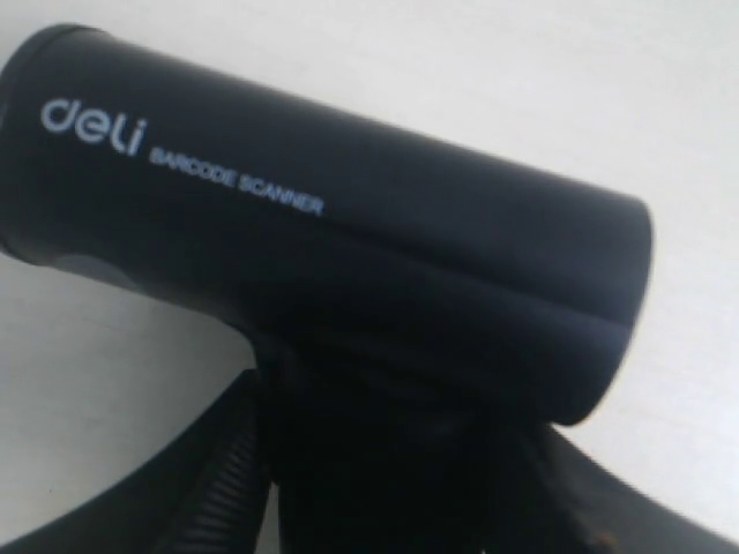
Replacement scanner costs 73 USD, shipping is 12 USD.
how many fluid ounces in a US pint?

There are 16 US fluid ounces in a US pint.

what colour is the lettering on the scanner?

White or light grey

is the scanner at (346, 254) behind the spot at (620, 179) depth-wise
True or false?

false

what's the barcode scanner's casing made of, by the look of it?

It looks like smooth, matte plastic.

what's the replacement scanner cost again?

73 USD

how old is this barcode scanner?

I can't tell its age from the photo.

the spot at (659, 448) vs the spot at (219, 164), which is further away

spot at (659, 448)

